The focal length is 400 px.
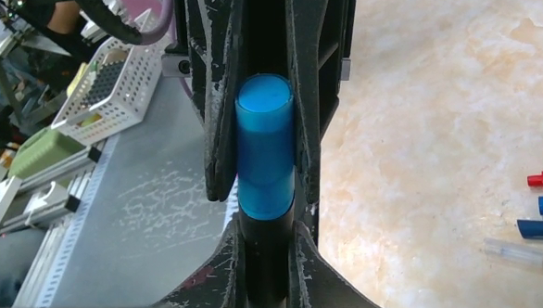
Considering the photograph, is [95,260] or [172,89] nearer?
[95,260]

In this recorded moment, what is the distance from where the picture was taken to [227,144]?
100 mm

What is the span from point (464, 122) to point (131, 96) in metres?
0.628

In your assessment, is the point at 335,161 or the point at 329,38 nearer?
the point at 329,38

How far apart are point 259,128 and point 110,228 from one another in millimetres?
621

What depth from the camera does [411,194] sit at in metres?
0.383

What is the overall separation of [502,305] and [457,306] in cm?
3.2

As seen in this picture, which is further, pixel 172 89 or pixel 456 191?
pixel 172 89

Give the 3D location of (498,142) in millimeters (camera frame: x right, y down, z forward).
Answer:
(209, -11, 361)

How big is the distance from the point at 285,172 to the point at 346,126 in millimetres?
393

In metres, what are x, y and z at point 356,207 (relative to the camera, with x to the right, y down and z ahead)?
(0.088, 0.055, 0.410)

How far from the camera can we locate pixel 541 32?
403 mm

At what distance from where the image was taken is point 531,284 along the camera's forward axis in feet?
0.923

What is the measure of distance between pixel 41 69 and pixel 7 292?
3055mm

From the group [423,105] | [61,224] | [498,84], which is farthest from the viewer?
[61,224]

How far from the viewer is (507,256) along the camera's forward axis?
0.969 feet

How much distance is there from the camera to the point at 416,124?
42.8cm

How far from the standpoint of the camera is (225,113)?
100 mm

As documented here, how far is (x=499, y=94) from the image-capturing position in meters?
0.390

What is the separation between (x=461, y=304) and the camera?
0.984 ft

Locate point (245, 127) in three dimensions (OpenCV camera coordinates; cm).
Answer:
(-0.6, -0.6, 9.9)

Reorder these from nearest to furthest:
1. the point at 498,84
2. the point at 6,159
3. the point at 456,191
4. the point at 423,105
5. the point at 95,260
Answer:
the point at 456,191 → the point at 498,84 → the point at 423,105 → the point at 95,260 → the point at 6,159

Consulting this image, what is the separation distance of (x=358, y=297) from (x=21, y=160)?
2574mm
